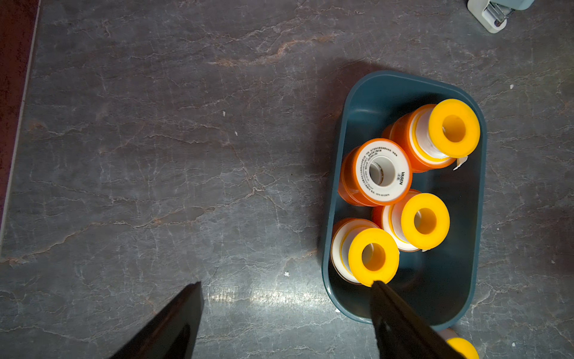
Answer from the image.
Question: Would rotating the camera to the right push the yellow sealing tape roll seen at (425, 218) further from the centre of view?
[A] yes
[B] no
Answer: B

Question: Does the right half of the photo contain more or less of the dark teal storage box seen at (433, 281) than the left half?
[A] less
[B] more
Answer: B

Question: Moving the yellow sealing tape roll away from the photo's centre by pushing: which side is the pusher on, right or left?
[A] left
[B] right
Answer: A

